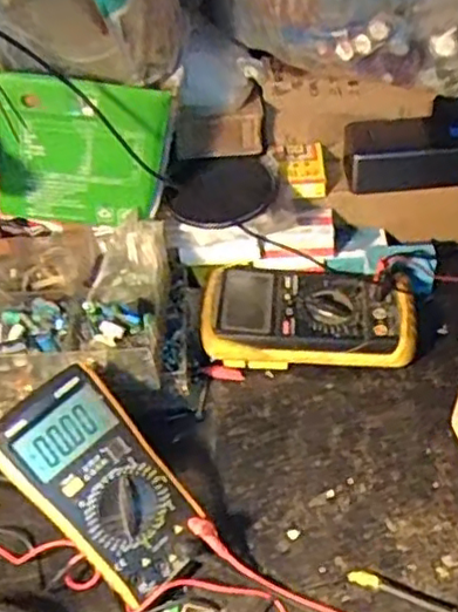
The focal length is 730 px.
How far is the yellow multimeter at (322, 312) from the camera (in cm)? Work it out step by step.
Endpoints: (200, 316), (417, 326)
Real size: about 20.0 cm
Apparent size = sqrt((417 - 200)^2 + (326 - 316)^2) = 217 px
Depth = focal length * real size / apparent size = 730 * 20.0 / 217 = 67.3 cm
